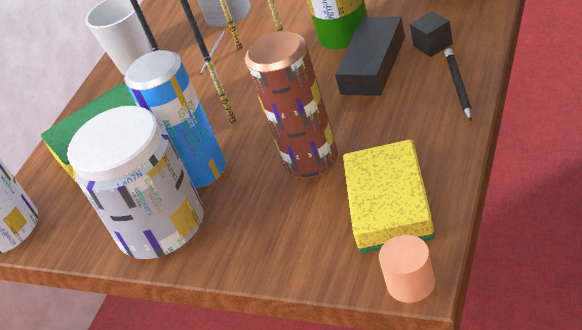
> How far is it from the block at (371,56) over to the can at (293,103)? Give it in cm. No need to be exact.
around 16 cm
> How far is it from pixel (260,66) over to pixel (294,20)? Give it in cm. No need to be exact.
around 30 cm
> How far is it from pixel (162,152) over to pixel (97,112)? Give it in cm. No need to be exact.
around 21 cm
